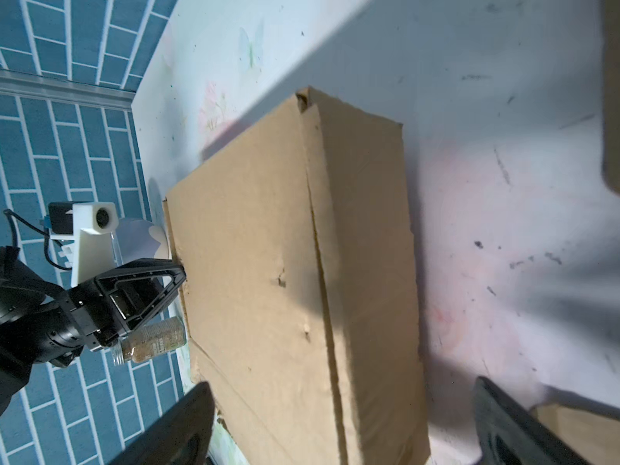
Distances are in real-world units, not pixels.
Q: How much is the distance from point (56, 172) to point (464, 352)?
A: 79.1cm
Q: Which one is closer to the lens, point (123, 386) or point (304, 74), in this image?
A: point (304, 74)
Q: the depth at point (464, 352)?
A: 12.0cm
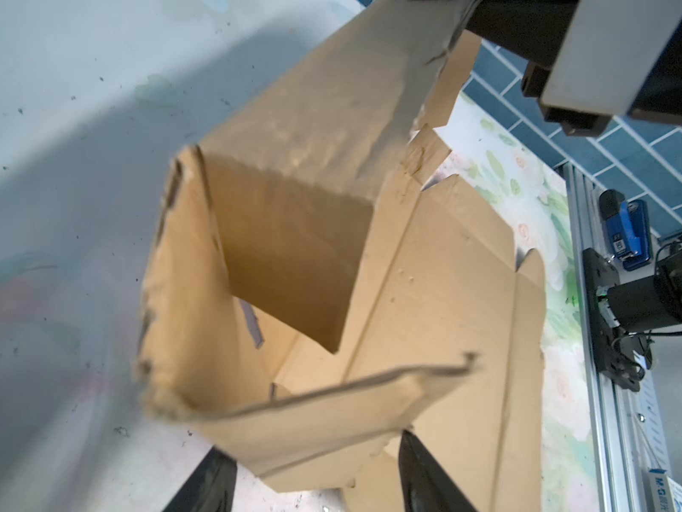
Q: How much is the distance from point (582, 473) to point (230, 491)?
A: 39.4cm
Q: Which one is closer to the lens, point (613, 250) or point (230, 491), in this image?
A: point (230, 491)
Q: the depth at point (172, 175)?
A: 6.2cm
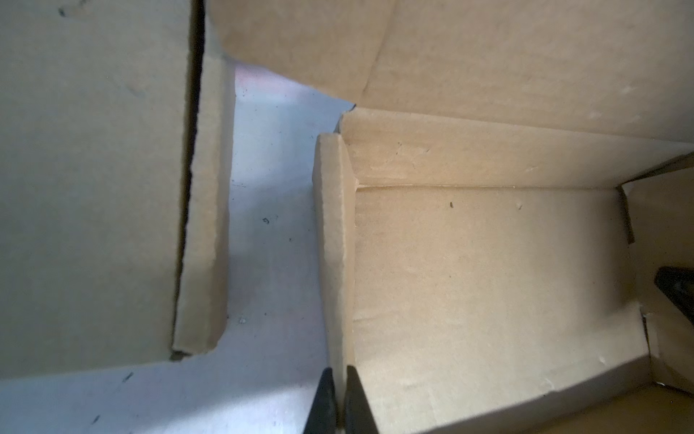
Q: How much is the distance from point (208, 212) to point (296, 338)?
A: 7.9cm
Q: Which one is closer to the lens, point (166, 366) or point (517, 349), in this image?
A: point (166, 366)
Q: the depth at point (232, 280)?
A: 12.1cm
